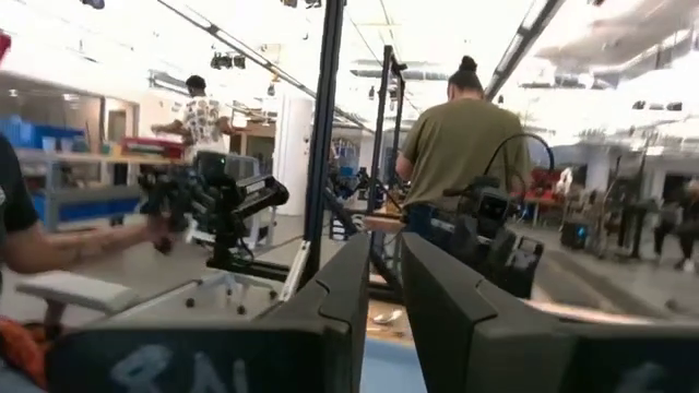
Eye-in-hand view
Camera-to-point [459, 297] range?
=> around 7 cm
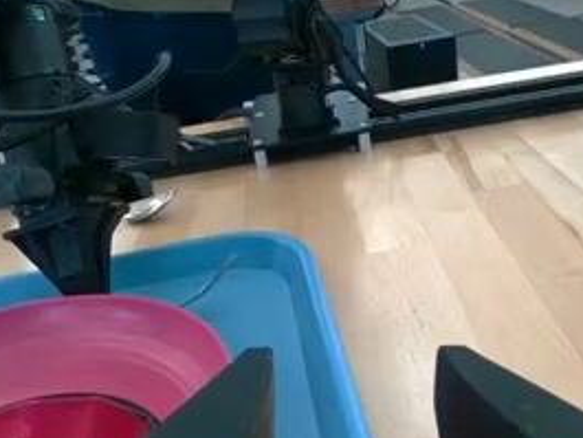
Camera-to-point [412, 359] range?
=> around 39 cm
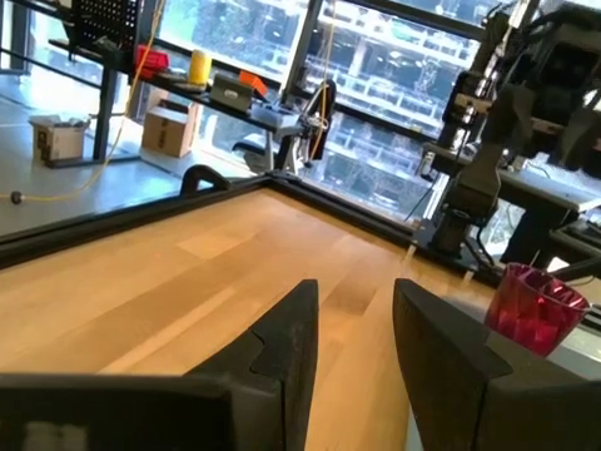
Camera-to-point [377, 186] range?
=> around 322 cm
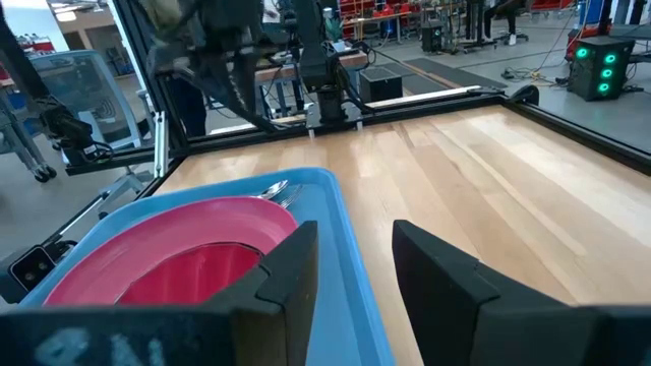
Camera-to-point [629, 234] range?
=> around 32 cm
